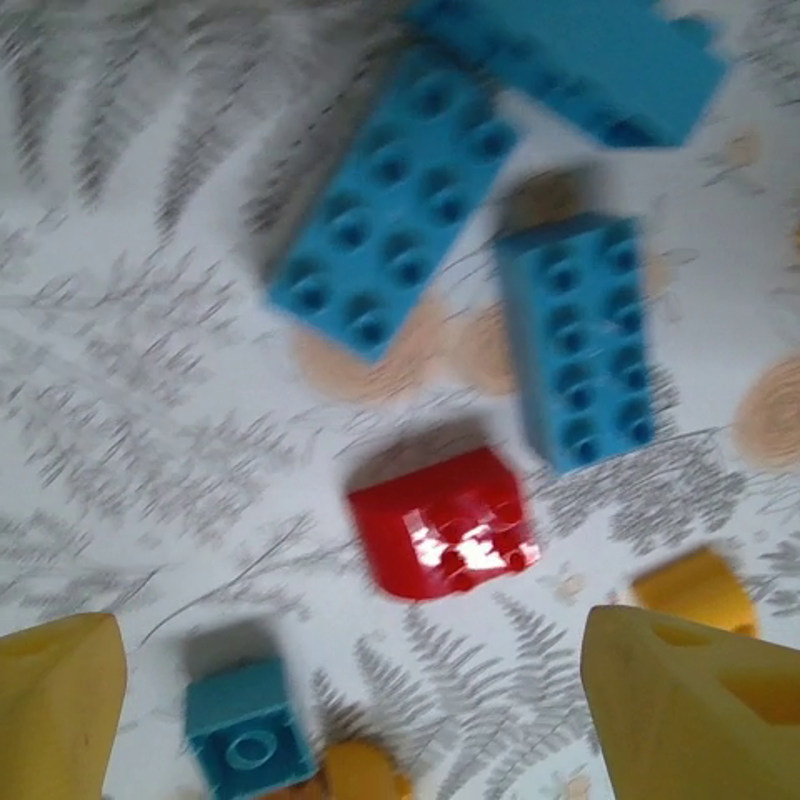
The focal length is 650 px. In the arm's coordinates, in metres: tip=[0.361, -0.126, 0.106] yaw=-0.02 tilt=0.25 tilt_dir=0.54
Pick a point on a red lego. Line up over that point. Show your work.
Red lego: at (444, 520)
Where the gripper would land: (279, 424)
Offset right in the image ≈ 0.042 m
Offset up in the image ≈ -0.025 m
Image right, in the arm's axes = (cos(yaw), sin(yaw)) = (cos(-0.02), sin(-0.02)) = (1.000, -0.020)
Image up, in the arm's axes = (-sin(yaw), cos(yaw)) = (0.020, 1.000)
Move = offset right * image right + offset up * image up = 0.042 * (1.000, -0.020) + (-0.025) * (0.020, 1.000) = (0.042, -0.026) m
Goal = tip + move = (0.361, -0.126) + (0.042, -0.026) = (0.403, -0.152) m
Length of the move = sqrt(0.042^2 + (-0.026)^2) = 0.049 m
Already lined up (within 0.02 m)? 0.049 >= 0.02, so no
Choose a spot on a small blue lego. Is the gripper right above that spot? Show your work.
Small blue lego: at (244, 729)
Where the gripper would land: (279, 424)
Offset right in the image ≈ -0.016 m
Offset up in the image ≈ -0.087 m
Image right, in the arm's axes = (cos(yaw), sin(yaw)) = (cos(-0.02), sin(-0.02)) = (1.000, -0.020)
Image up, in the arm's axes = (-sin(yaw), cos(yaw)) = (0.020, 1.000)
Move = offset right * image right + offset up * image up = -0.016 * (1.000, -0.020) + (-0.087) * (0.020, 1.000) = (-0.018, -0.087) m
Goal = tip + move = (0.361, -0.126) + (-0.018, -0.087) = (0.343, -0.213) m
Length of the move = sqrt((-0.018)^2 + (-0.087)^2) = 0.089 m
Lined up (within 0.02 m)? 0.089 >= 0.02, so no
